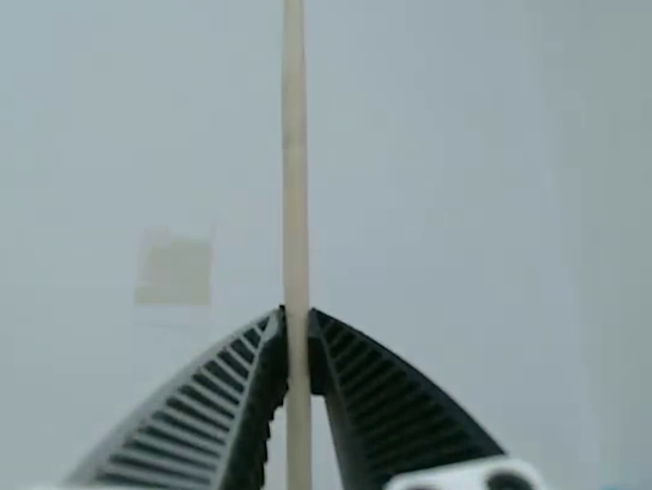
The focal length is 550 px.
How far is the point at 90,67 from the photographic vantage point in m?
0.441

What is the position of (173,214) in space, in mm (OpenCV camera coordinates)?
(-121, -24, 444)

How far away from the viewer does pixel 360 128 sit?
509 millimetres

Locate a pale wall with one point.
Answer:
[542,117]

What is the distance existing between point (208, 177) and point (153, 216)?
0.054m

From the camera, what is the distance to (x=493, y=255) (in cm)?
54.6

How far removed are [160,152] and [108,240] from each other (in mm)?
80

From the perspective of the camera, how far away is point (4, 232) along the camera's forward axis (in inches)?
16.23

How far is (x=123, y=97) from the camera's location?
0.444 m

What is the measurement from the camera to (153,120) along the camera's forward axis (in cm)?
44.7

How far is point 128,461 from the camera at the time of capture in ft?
0.269

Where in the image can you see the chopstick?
(293, 154)

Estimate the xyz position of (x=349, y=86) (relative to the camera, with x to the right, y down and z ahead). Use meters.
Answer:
(0.022, -0.148, 0.513)

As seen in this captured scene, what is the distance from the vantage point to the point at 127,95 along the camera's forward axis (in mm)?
444
